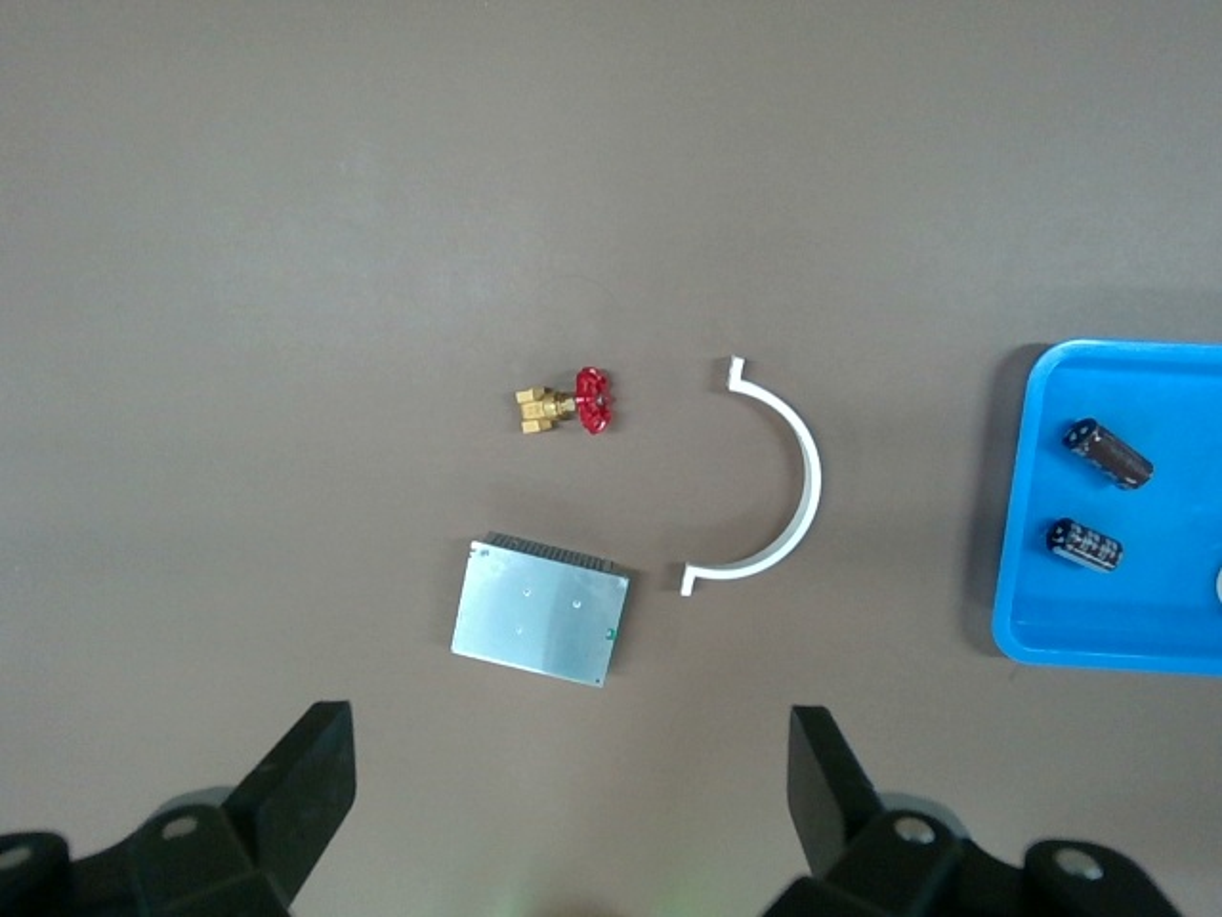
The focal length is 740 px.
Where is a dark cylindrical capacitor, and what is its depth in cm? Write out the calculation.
Location: (1089, 438)
Edges: (1071, 426), (1144, 481)
Apparent size = √((1144 - 1071)² + (481 - 426)²) = 91 px
True size ≈ 6.9 cm
Depth = focal length · true size / apparent size = 740 · 6.9 / 91 = 56.1 cm
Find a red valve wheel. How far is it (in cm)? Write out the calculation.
Location: (592, 396)
Edges: (593, 367), (593, 432)
Apparent size = 432 - 367 = 65 px
True size ≈ 5.0 cm
Depth = focal length · true size / apparent size = 740 · 5.0 / 65 = 56.9 cm
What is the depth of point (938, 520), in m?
0.615
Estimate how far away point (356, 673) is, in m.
0.660
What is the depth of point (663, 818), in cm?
67.4
